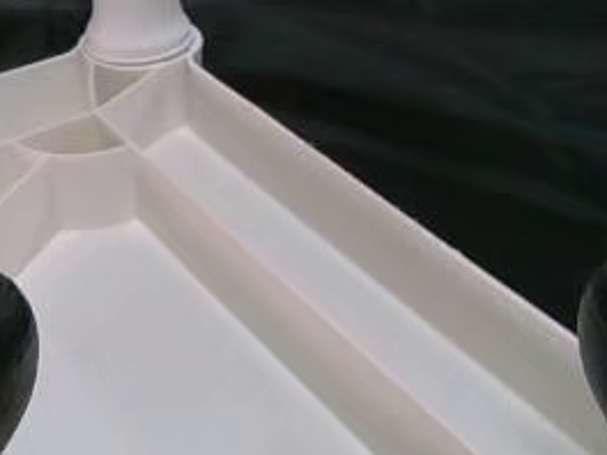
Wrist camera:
So how far is the surface at (571,194) from the surface at (139,180)?

15.9 centimeters

So how far is the surface at (166,164) from the surface at (189,198)?

2.2 centimeters

So how far is the surface at (171,65) from the surface at (150,150)?

3.9 centimeters

What's the range from the camera to the surface at (166,164)?

35.2 centimeters

Guess how far the surface at (189,198) is from the lens.

33.8 centimeters

Checking: how far is the surface at (31,184) from my camera right now?

32.9 centimeters

20 centimeters: is the surface at (139,180) farther than that from the camera? Write 1 for yes and 0 for no.

1

So is the surface at (171,65) further from the camera than 74 centimeters, would you say? Write 1 for yes and 0 for no.

0

